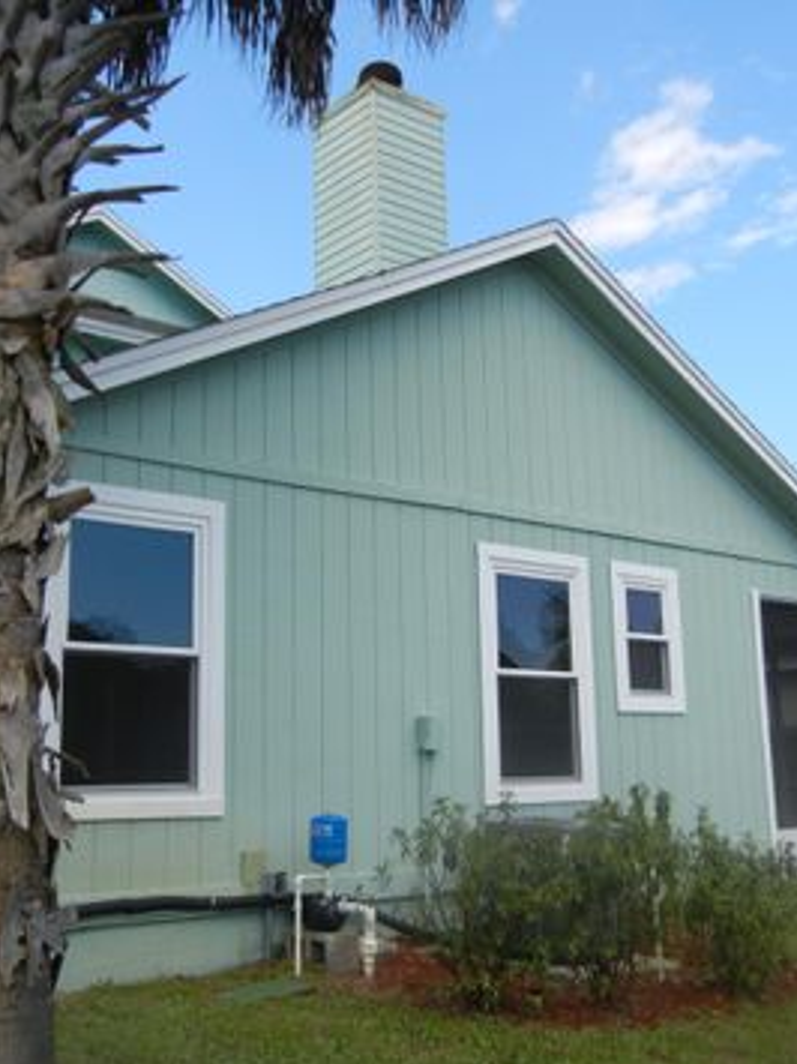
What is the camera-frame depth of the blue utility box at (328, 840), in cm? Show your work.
Opposite edges: (328, 812), (328, 869)
Physical span across the line of sight ≈ 35.1 cm
Apparent span = 869 - 812 = 57 px
Focal length ≈ 1220 px
Distance from the camera = focal length × physical span / apparent span = 1220 × 35.1 / 57 = 751.3 cm
